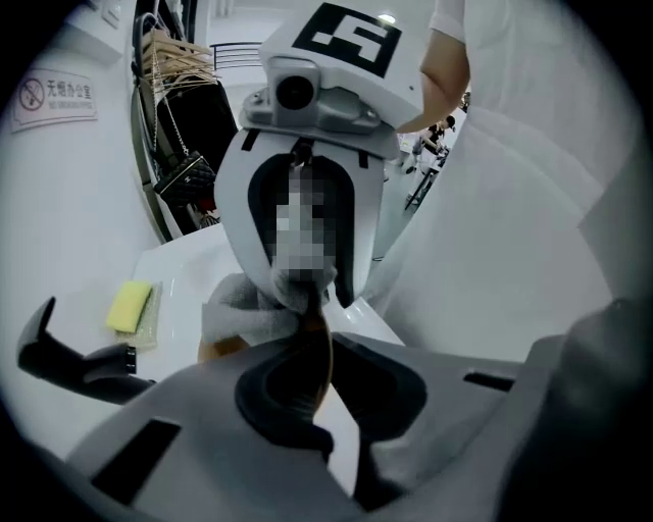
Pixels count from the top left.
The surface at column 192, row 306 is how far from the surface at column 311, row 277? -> 0.270 m
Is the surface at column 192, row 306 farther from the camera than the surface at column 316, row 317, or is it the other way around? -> the surface at column 192, row 306
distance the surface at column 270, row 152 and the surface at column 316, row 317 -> 0.110 m
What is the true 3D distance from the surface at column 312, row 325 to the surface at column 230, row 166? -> 0.113 m
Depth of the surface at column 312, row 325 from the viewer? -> 0.083 m
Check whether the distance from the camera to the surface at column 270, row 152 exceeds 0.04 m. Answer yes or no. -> yes
